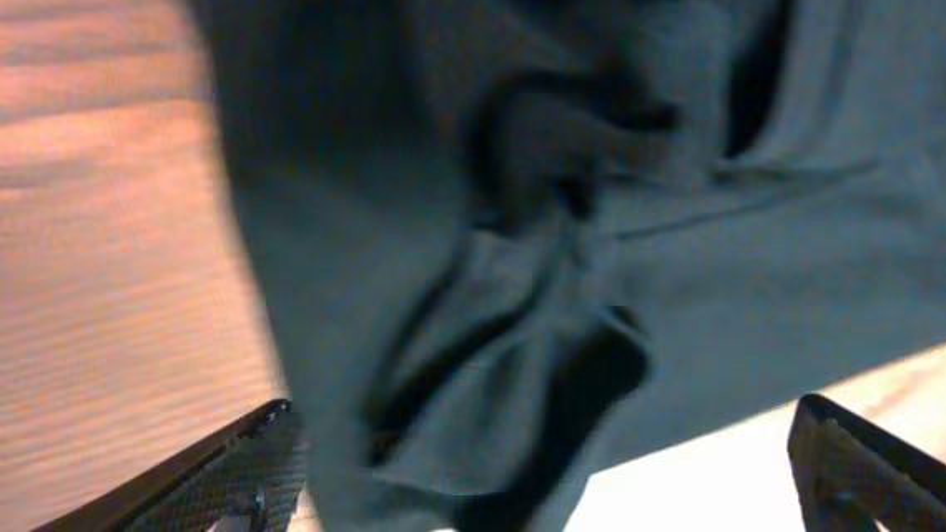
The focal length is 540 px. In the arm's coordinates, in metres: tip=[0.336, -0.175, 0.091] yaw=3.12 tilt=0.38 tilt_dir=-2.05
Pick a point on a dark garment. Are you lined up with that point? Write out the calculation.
Dark garment: at (655, 165)
Where the gripper would land: (487, 302)
Offset right in the picture ≈ 0.055 m
Offset up in the picture ≈ 0.046 m
Picture right, in the arm's axes = (cos(yaw), sin(yaw)) = (cos(3.12), sin(3.12)) = (-1.000, 0.022)
Picture up, in the arm's axes = (-sin(yaw), cos(yaw)) = (-0.022, -1.000)
Move = offset right × picture right + offset up × picture up = 0.055 × (-1.000, 0.022) + 0.046 × (-0.022, -1.000) = (-0.056, -0.045) m
Target = tip + move = (0.336, -0.175) + (-0.056, -0.045) = (0.280, -0.220) m
Length of the move = √((-0.056)² + (-0.045)²) = 0.072 m
Lined up (within 0.02 m)? 0.072 ≥ 0.02, so no
